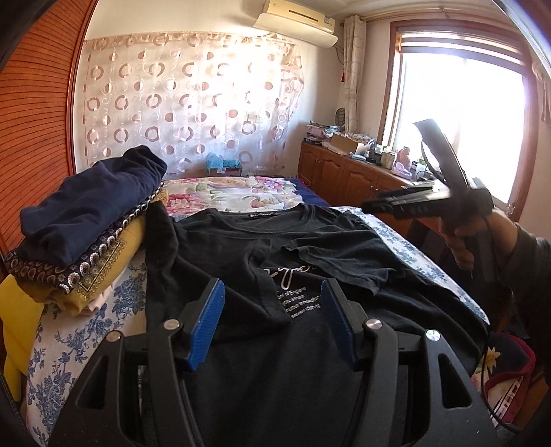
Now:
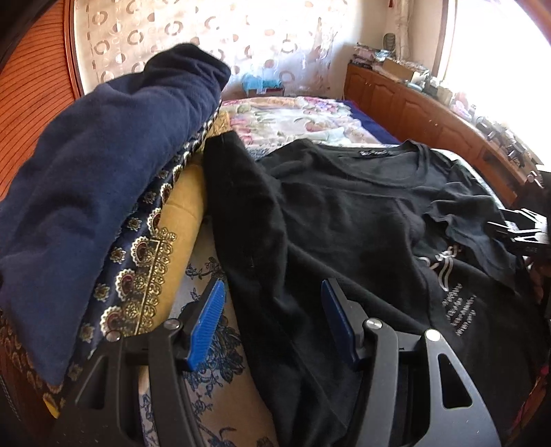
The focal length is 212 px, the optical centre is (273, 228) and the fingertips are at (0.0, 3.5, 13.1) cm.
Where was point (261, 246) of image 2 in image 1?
[163, 254]
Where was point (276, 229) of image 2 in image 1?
[171, 247]
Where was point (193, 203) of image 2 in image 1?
[137, 232]
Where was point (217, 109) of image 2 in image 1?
[159, 188]
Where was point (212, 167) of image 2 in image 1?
[149, 218]
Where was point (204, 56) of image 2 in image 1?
[152, 157]
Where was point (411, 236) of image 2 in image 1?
[250, 256]
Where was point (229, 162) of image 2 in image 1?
[155, 216]
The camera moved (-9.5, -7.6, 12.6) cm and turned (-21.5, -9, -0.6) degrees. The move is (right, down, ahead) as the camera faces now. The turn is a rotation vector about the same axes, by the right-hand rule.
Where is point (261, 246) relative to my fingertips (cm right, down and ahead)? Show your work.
Match in image 1: (163, 254)
Lens distortion: too large to triangulate
Estimated depth ≈ 13.7 cm
Right of the camera = (x - centre x) · depth / focal length = (261 - 273) · 13.7 / 212 = -0.8 cm
Down from the camera = (y - centre y) · depth / focal length = (246 - 228) · 13.7 / 212 = 1.2 cm
From the fingertips = (right, down, depth) - fingertips = (-0.8, 1.2, 13.7) - (0.0, 3.5, 13.1) = (-0.8, -2.3, 0.6) cm
Between the fingers? no
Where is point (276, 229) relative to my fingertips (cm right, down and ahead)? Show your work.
Match in image 1: (171, 247)
Lens distortion: too large to triangulate
Estimated depth ≈ 13.9 cm
Right of the camera = (x - centre x) · depth / focal length = (276 - 273) · 13.9 / 212 = 0.2 cm
Down from the camera = (y - centre y) · depth / focal length = (229 - 228) · 13.9 / 212 = 0.1 cm
From the fingertips = (right, down, depth) - fingertips = (0.2, 0.1, 13.9) - (0.0, 3.5, 13.1) = (0.2, -3.4, 0.8) cm
Between the fingers? no
